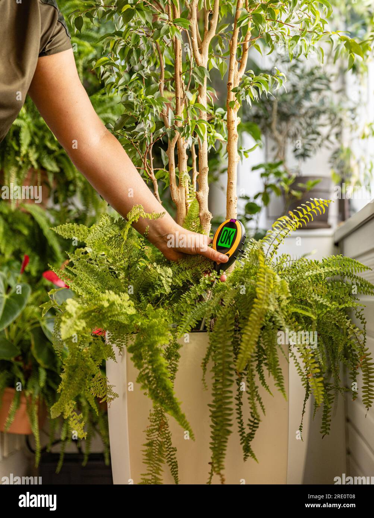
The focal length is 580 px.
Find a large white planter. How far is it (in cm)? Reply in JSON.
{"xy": [200, 422], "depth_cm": 103.8}
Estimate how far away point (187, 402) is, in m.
1.044
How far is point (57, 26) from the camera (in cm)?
121.9
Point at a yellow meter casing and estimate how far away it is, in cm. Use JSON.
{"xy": [229, 242], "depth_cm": 115.2}
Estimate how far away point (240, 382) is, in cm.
102.7
